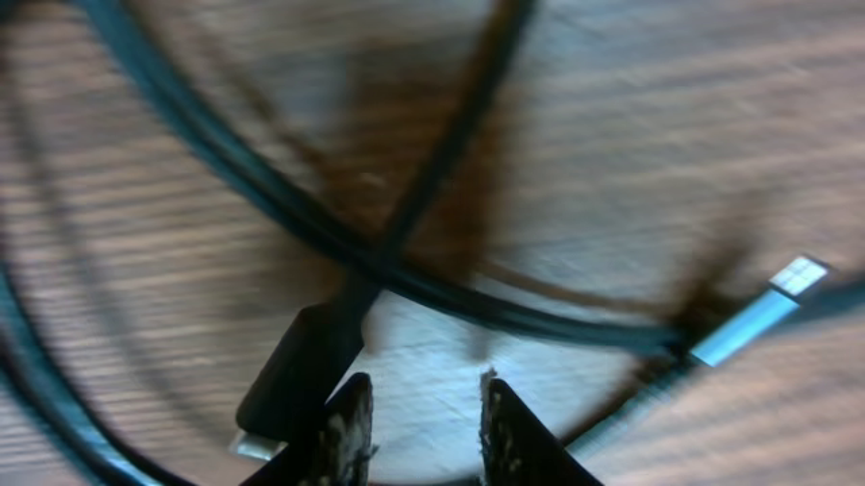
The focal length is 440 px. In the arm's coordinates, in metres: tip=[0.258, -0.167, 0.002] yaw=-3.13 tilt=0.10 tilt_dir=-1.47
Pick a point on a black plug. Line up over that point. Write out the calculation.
Black plug: pixel (300, 371)
Going straight down, the gripper lands at: (430, 364)
Offset right in the picture ~ -0.026 m
Offset up in the picture ~ 0.009 m
Picture right, in the arm's axes = (cos(yaw), sin(yaw)) = (cos(-3.13), sin(-3.13)) = (-1.000, -0.012)
Picture up, in the arm's axes = (-sin(yaw), cos(yaw)) = (0.012, -1.000)
Move = offset right * picture right + offset up * picture up = -0.026 * (-1.000, -0.012) + 0.009 * (0.012, -1.000) = (0.026, -0.009) m
Goal = tip + move = (0.258, -0.167) + (0.026, -0.009) = (0.284, -0.176) m
Distance to move = sqrt(0.026**2 + (-0.009)**2) = 0.028 m
Lined up already (within 0.02 m)? 0.028 >= 0.02, so no
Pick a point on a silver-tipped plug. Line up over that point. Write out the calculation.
Silver-tipped plug: pixel (783, 300)
Going straight down, the gripper lands at: (430, 364)
Offset right in the picture ~ 0.078 m
Offset up in the picture ~ 0.020 m
Picture right, in the arm's axes = (cos(yaw), sin(yaw)) = (cos(-3.13), sin(-3.13)) = (-1.000, -0.012)
Picture up, in the arm's axes = (-sin(yaw), cos(yaw)) = (0.012, -1.000)
Move = offset right * picture right + offset up * picture up = 0.078 * (-1.000, -0.012) + 0.020 * (0.012, -1.000) = (-0.078, -0.021) m
Goal = tip + move = (0.258, -0.167) + (-0.078, -0.021) = (0.180, -0.188) m
Distance to move = sqrt((-0.078)**2 + (-0.021)**2) = 0.081 m
Lined up already (within 0.02 m)? 0.081 >= 0.02, so no
